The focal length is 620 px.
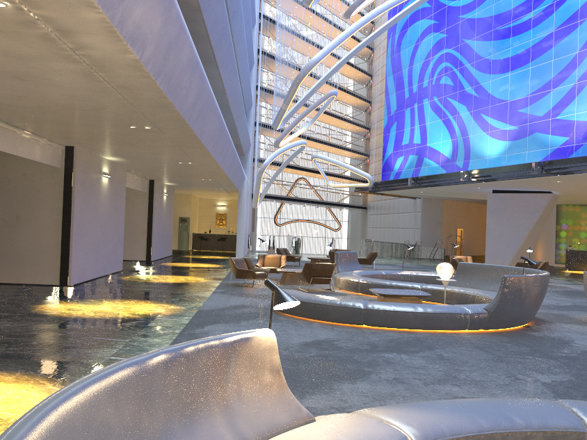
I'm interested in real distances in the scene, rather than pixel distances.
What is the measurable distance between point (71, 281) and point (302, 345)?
846 centimetres

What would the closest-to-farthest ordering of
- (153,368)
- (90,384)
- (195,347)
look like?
(90,384) < (153,368) < (195,347)

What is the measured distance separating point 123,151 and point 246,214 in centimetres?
1841

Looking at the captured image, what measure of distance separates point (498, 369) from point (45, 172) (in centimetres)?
1168

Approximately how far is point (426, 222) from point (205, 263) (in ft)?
80.3

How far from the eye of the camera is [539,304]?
1137 centimetres

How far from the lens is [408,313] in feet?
33.6

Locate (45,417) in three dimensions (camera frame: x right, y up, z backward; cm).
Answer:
(-83, -66, -205)

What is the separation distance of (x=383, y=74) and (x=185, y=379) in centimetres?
5602

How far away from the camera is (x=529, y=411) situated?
4.37 metres

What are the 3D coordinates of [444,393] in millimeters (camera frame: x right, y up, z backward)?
(1552, -1786, -6359)

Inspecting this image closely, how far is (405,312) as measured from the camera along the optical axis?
10.2 meters

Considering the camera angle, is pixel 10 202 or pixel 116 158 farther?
pixel 116 158

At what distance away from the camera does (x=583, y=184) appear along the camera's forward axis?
28.2 metres

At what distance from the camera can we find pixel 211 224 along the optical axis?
140 ft

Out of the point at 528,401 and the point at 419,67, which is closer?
the point at 528,401

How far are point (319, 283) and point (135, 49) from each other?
412 inches

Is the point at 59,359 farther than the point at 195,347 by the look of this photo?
Yes

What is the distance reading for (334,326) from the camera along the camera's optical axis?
10.5 m

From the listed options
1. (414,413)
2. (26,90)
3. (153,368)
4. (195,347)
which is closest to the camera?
(153,368)

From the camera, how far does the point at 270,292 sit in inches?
609

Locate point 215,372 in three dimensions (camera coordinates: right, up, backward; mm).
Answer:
(-440, -867, -3482)

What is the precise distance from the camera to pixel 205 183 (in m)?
26.9
